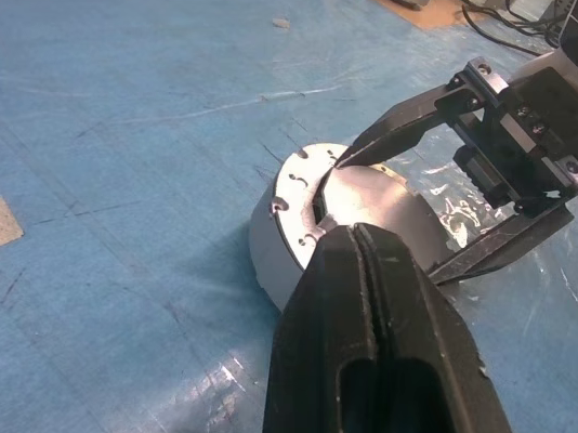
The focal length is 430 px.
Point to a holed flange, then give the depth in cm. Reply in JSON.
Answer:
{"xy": [291, 197], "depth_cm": 17.0}

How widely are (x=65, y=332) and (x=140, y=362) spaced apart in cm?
2.7

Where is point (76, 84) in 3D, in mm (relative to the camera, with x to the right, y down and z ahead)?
(-121, -75, 246)

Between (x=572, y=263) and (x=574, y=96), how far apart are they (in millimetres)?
146

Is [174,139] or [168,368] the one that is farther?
[174,139]

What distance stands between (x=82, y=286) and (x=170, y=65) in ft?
0.604

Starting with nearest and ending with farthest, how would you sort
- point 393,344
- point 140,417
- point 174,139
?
1. point 393,344
2. point 140,417
3. point 174,139

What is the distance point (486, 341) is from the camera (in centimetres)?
20.0

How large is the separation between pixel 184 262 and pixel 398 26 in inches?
18.27

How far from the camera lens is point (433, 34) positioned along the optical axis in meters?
0.547

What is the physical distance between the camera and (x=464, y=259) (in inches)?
6.40

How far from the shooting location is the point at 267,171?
9.54 inches

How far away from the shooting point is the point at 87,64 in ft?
0.866

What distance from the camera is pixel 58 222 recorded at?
6.97 inches

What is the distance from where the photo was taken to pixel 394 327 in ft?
0.209

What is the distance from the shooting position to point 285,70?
1.109 ft

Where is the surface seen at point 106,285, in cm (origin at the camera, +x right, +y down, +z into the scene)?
(-6.9, 2.6, 16.3)

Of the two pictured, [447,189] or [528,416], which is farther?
[447,189]
